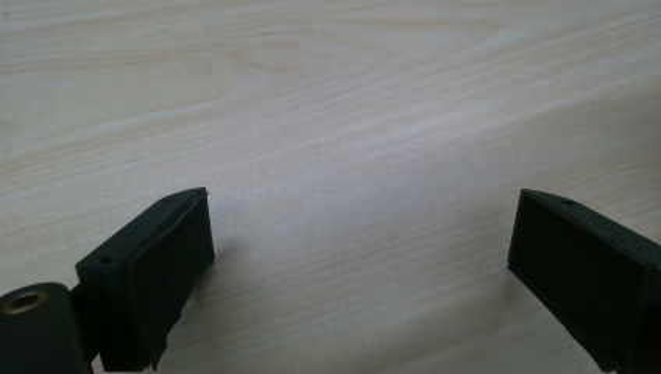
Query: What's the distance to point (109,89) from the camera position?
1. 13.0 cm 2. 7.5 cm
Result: 1
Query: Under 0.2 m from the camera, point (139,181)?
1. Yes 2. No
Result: 1
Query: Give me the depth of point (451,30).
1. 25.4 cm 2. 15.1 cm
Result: 2
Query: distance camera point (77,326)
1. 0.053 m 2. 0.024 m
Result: 1
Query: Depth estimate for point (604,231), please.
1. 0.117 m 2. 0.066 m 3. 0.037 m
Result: 2
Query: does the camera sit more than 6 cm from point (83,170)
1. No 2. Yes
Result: 2
